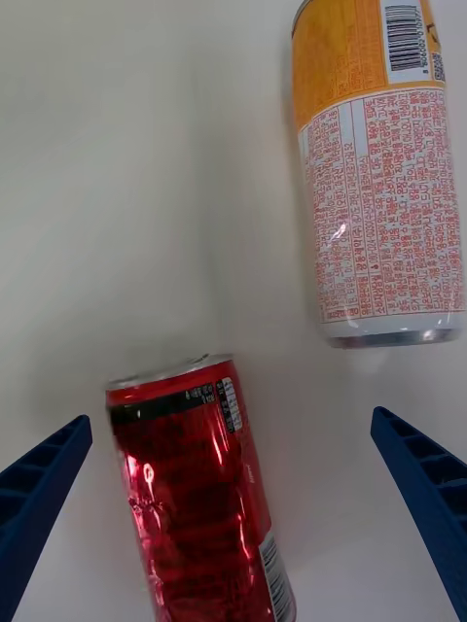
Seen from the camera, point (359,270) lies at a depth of 0.133 meters.
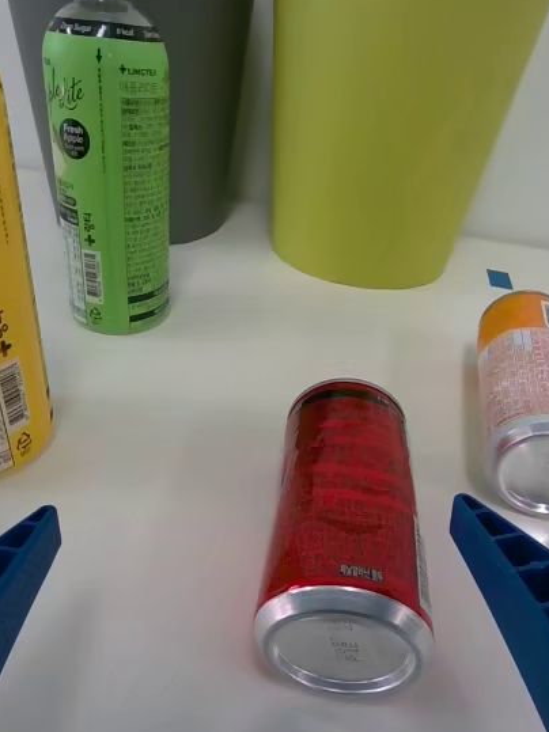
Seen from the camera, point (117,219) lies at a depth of 0.286 meters.
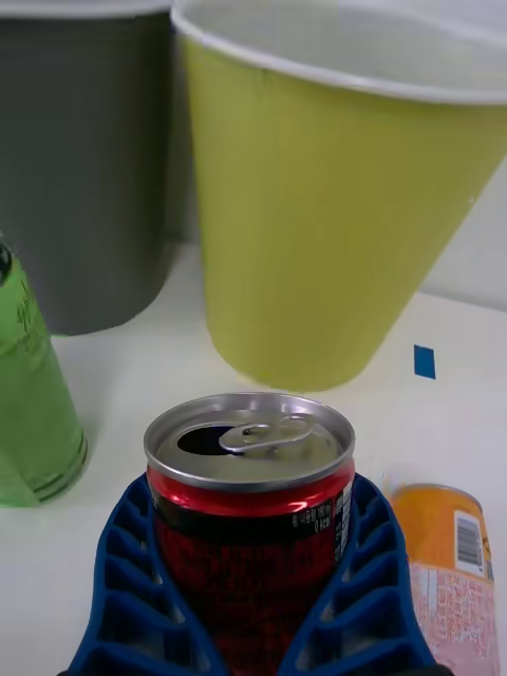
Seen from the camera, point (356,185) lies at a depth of 0.193 meters.
